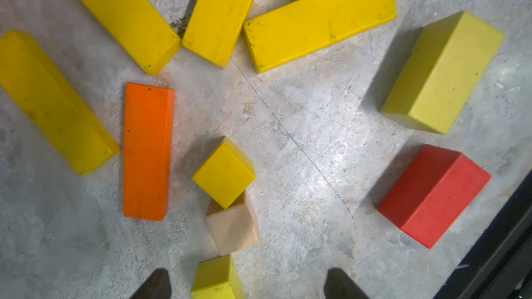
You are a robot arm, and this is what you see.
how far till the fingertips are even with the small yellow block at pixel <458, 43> Approx. 74 mm.
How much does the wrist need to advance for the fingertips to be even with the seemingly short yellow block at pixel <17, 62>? Around 84 mm forward.
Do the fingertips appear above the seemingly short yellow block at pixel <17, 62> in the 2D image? No.
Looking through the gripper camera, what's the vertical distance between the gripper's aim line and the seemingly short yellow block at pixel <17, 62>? 71 mm up in the tool frame.
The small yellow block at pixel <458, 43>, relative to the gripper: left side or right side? I'm going with right.
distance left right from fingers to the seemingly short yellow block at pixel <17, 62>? For the seemingly short yellow block at pixel <17, 62>: 144 mm left.
